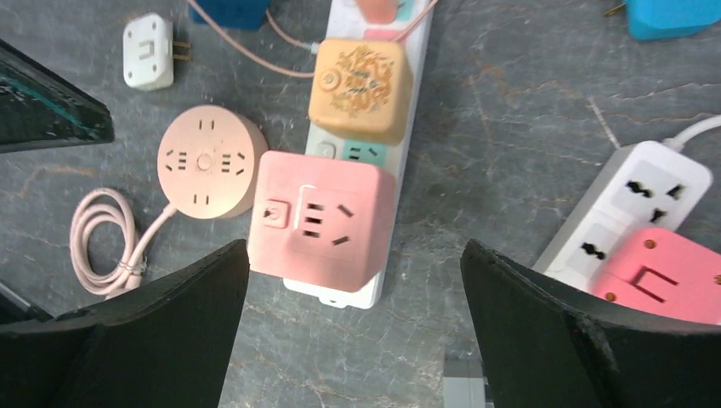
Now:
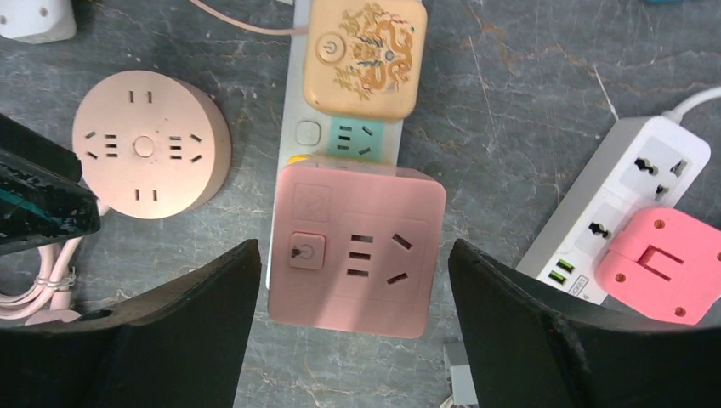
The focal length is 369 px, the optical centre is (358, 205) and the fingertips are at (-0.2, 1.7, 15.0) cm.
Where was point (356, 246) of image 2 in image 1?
[311, 213]
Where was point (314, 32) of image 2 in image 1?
[318, 69]
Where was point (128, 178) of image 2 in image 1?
[191, 186]
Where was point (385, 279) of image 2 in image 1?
[332, 240]
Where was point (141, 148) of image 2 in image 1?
[202, 163]
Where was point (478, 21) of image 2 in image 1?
[478, 63]
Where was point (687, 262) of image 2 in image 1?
[682, 284]
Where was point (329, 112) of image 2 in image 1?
[332, 130]
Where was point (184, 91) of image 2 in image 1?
[236, 120]
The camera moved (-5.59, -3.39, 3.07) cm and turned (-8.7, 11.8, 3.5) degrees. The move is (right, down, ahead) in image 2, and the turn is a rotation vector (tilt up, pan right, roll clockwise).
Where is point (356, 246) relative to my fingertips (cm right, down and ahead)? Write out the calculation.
Match in image 1: (311, 213)
Lens distortion: small
With the camera's turn undone = (311, 213) rotated by (8.7, -11.8, -3.5) degrees = (229, 161)
Parallax in x = 229 - 356 = -127 px
Pixels from centre = 229 - 358 = -129 px
Depth = (focal length * move right - pixels from centre * move ahead) / parallax = (369 * (-5.59) - (-129) * 3.07) / (-127) = (-2062.71 - (-396.03)) / (-127) = -1666.68 / (-127) = 13.1 cm
Right of the camera = (x - centre x) * depth / focal length = (356 - 358) * 13.1 / 369 = -0.1 cm
Down from the camera = (y - centre y) * depth / focal length = (246 - 205) * 13.1 / 369 = 1.5 cm
Offset = (right, down, depth) - fingertips = (-0.1, 1.5, 13.1) - (-0.2, 1.7, 15.0) = (0.1, -0.2, -1.9) cm
Between the fingers? maybe
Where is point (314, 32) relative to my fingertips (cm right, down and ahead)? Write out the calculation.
Match in image 1: (318, 69)
Lens distortion: small
With the camera's turn undone = (318, 69) rotated by (8.7, -11.8, -3.5) degrees = (221, -2)
Parallax in x = 221 - 314 = -93 px
Pixels from centre = 221 - 358 = -137 px
Depth = (focal length * move right - pixels from centre * move ahead) / parallax = (369 * (-5.59) - (-137) * 3.07) / (-93) = (-2062.71 - (-420.59)) / (-93) = -1642.12 / (-93) = 17.7 cm
Right of the camera = (x - centre x) * depth / focal length = (314 - 358) * 17.7 / 369 = -2.1 cm
Down from the camera = (y - centre y) * depth / focal length = (32 - 205) * 17.7 / 369 = -8.3 cm
Offset = (right, down, depth) - fingertips = (-2.1, -8.3, 17.7) - (-0.2, 1.7, 15.0) = (-1.9, -10.0, 2.7) cm
Between the fingers? no
